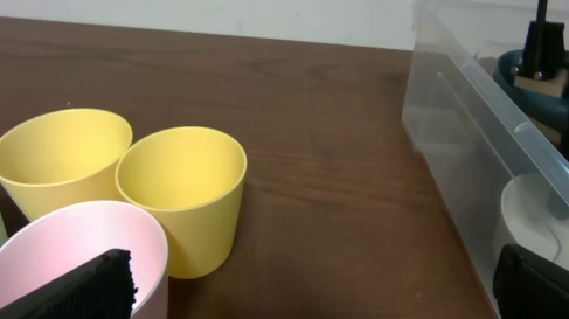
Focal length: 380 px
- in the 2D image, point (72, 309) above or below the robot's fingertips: below
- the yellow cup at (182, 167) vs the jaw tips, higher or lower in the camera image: higher
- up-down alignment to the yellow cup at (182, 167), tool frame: down 7.1 cm
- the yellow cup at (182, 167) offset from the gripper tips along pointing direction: 16.4 cm
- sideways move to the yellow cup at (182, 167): left 8.9 cm
